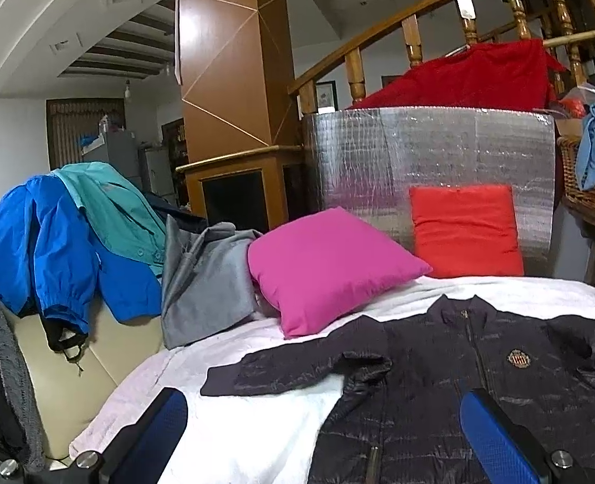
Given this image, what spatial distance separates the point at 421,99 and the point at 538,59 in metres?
0.57

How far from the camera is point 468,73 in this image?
101.4 cm

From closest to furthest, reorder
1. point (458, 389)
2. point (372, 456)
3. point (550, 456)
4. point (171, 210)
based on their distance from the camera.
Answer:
1. point (550, 456)
2. point (372, 456)
3. point (458, 389)
4. point (171, 210)

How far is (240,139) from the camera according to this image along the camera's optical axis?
3.789 feet

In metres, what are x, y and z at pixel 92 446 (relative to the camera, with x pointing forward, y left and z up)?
(0.409, 0.389, -0.348)

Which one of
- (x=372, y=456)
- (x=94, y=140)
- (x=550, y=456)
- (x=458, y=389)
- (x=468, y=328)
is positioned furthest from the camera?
(x=94, y=140)

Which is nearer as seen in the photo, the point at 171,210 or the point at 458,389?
the point at 458,389

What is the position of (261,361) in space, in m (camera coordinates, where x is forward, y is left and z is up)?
(0.575, 0.070, -0.223)

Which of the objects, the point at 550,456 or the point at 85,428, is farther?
the point at 85,428

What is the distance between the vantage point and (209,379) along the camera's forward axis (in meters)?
0.57

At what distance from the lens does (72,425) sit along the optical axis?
1.431 ft

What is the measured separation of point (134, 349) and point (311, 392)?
0.42m

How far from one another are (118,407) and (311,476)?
42.7cm

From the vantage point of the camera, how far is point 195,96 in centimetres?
116.5

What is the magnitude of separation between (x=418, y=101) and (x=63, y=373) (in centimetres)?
137.3

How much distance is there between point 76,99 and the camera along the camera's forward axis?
3.16 meters

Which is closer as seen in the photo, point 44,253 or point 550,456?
point 550,456

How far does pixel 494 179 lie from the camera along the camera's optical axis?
107.8cm

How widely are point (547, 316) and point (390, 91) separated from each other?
974 mm

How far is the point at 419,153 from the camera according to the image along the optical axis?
116.1cm

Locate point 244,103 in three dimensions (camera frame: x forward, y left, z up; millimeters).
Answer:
(1122, 203, 525)

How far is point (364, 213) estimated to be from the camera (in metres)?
1.30

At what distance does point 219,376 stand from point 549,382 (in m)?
0.61
